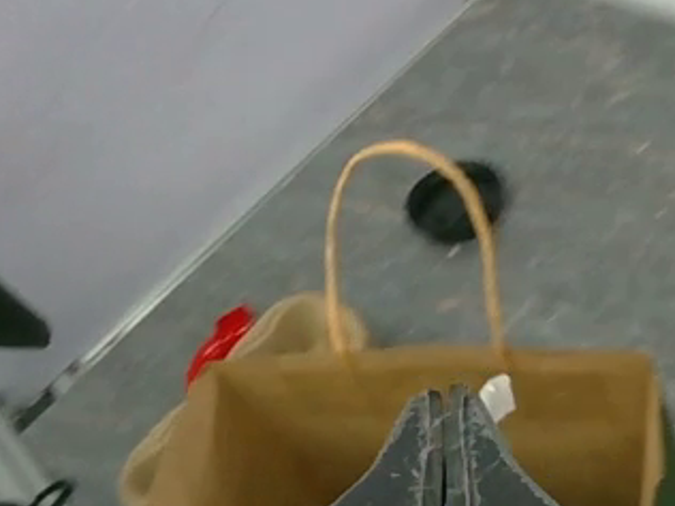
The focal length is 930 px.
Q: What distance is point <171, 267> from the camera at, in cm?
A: About 97.7 cm.
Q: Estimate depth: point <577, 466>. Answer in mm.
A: It's 427 mm away.
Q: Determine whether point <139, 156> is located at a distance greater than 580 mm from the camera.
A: Yes
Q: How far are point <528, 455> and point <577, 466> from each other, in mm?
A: Looks like 24 mm.
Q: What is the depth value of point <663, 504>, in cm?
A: Its depth is about 34.5 cm.
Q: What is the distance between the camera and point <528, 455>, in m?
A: The camera is 0.434 m from point <528, 455>.
